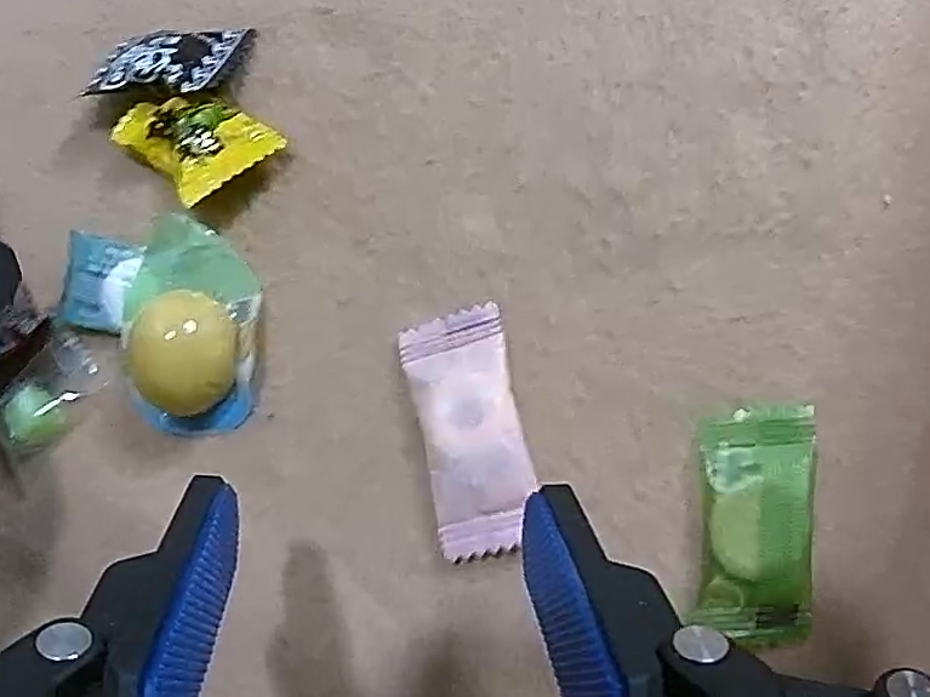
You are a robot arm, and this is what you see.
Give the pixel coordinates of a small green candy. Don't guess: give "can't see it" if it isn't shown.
(x=35, y=412)
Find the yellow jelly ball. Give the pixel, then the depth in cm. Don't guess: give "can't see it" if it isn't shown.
(x=187, y=346), 15 cm
